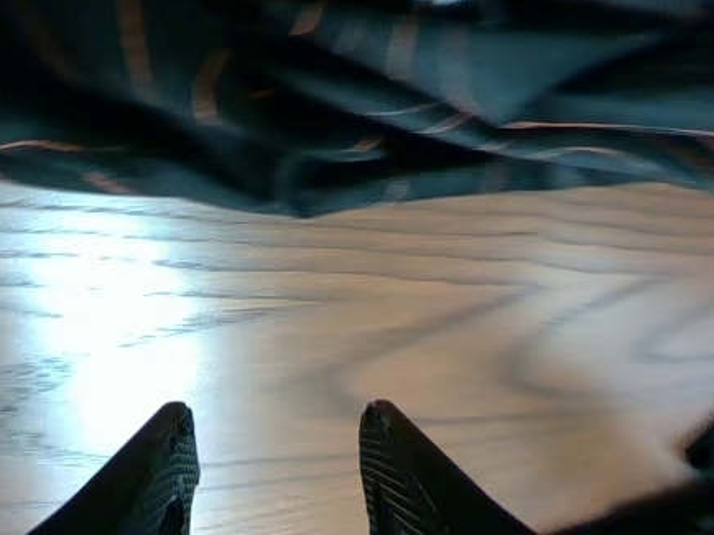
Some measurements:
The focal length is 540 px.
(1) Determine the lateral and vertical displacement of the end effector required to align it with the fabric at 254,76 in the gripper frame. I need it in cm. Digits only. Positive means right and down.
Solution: [-0.6, -4.9]
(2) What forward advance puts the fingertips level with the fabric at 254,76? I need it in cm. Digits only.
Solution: 7.0
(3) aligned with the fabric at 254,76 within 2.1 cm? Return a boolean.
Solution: false
